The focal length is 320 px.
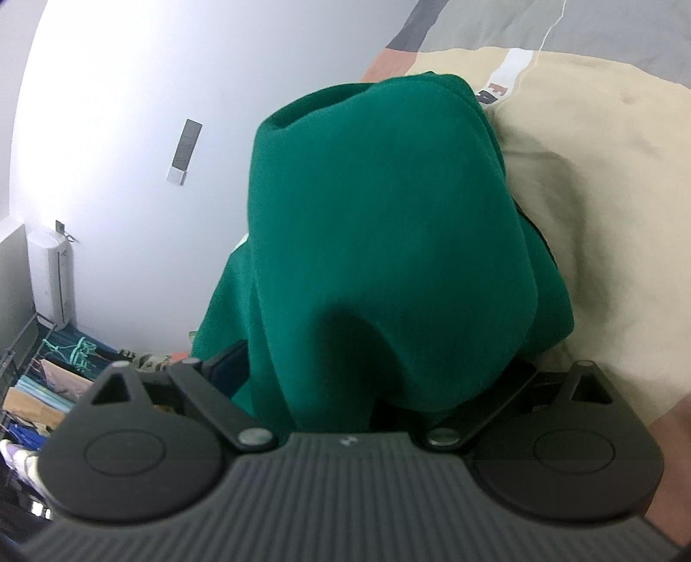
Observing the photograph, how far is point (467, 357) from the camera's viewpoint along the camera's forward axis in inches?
2.78

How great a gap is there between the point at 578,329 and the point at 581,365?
0.035 meters

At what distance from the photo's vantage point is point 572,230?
0.384ft

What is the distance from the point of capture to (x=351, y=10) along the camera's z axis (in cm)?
112.8

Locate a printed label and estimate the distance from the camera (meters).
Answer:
(497, 91), 0.188 meters

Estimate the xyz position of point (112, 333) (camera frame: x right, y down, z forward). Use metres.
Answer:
(-1.795, 0.499, 1.874)

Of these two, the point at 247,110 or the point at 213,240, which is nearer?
the point at 247,110

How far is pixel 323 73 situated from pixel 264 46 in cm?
31.6

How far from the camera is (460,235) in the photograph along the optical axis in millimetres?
69

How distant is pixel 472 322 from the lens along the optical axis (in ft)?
0.230

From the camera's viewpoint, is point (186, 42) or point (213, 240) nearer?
point (186, 42)

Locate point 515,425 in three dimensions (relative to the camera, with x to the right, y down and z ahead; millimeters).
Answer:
(35, 33, 55)

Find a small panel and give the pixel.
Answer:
(186,151)

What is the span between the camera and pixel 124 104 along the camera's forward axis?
1.168 meters

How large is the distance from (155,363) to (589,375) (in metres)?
2.429

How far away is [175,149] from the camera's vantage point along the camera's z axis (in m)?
1.372

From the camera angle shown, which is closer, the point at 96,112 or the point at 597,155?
the point at 597,155

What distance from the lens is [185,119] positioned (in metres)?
1.302

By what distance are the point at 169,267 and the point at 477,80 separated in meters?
1.915
